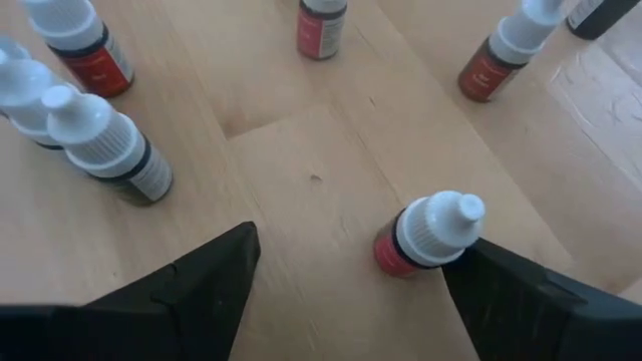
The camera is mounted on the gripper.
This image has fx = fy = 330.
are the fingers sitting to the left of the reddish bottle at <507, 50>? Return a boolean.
True
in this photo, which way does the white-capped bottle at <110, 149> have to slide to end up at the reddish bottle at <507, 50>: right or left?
Right
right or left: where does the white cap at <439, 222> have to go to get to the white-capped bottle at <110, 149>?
Left
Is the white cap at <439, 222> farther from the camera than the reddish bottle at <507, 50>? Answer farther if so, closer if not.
Closer
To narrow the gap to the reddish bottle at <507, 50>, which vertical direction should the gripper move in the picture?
Up
